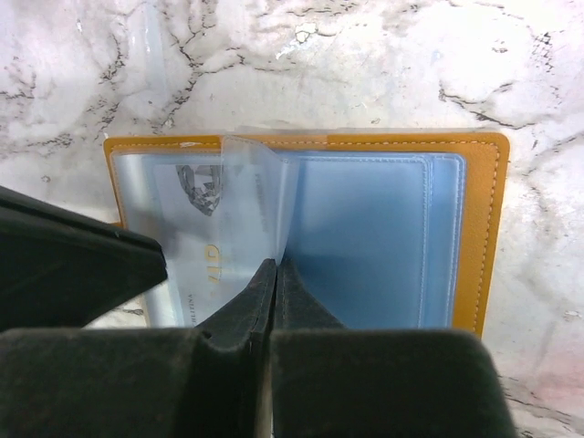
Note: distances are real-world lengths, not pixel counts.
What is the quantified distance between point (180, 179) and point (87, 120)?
0.056 m

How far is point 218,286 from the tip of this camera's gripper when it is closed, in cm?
3.5

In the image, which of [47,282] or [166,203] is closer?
[47,282]

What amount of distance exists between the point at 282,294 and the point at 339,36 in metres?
0.085

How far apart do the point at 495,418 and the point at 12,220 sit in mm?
119

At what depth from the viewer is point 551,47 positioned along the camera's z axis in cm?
10.1

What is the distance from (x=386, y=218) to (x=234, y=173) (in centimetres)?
6.1

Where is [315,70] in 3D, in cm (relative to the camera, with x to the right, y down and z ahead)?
(0.7, -5.2, 12.4)

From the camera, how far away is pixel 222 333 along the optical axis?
3.00 inches

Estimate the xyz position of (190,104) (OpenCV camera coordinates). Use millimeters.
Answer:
(-42, -47, 144)

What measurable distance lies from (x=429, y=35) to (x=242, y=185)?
0.083 metres

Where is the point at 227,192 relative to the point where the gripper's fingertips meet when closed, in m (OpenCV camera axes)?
(-0.021, -0.031, -0.003)

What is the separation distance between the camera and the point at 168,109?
5.82 inches

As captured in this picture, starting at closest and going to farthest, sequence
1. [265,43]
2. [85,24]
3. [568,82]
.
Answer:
[568,82] < [265,43] < [85,24]

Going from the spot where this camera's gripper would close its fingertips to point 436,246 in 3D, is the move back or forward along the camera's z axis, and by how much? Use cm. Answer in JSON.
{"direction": "back", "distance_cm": 2.2}

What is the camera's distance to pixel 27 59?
0.162 metres

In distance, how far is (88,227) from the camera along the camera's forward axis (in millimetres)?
119

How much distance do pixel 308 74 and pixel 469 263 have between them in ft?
0.287

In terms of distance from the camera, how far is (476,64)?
10.8 centimetres

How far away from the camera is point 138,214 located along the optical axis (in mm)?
166

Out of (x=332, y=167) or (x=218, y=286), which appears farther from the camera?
(x=218, y=286)

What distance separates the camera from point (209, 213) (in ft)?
0.502

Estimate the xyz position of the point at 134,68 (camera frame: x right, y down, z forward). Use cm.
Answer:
(-6.6, -6.3, 14.6)

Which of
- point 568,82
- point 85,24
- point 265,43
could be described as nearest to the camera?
point 568,82

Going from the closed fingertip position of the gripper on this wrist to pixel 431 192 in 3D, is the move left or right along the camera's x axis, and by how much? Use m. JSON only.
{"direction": "right", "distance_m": 0.052}

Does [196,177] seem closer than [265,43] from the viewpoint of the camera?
No

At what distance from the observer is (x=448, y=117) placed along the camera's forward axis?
0.116 m
